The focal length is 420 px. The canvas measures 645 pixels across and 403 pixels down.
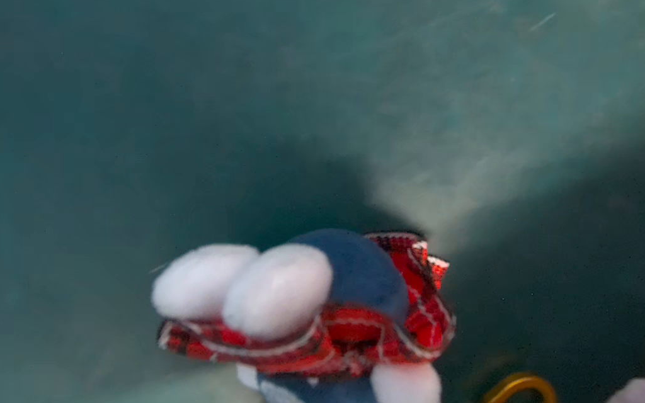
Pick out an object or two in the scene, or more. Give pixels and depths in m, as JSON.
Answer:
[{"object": "tartan cloth ribbon", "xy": [342, 347], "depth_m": 0.083}, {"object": "clasp", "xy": [524, 397], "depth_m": 0.128}]

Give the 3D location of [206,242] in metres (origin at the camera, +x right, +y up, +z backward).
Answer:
(-0.028, -0.009, -0.110)

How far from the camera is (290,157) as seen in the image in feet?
0.35

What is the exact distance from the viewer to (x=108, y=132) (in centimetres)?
10.2

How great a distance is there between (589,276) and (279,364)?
0.10 m

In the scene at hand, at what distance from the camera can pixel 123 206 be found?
0.350 feet

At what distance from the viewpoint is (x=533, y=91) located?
107 mm

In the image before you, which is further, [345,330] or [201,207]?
[201,207]

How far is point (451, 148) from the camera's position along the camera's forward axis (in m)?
0.11

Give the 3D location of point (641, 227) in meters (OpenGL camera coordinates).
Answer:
(0.098, -0.007, -0.119)

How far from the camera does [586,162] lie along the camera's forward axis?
4.45 inches

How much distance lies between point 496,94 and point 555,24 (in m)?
0.02

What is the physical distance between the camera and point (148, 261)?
4.34 inches

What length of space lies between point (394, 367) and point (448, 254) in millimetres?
43

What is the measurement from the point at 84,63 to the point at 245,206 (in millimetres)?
46

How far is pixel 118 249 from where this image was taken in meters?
0.11

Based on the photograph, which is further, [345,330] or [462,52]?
[462,52]
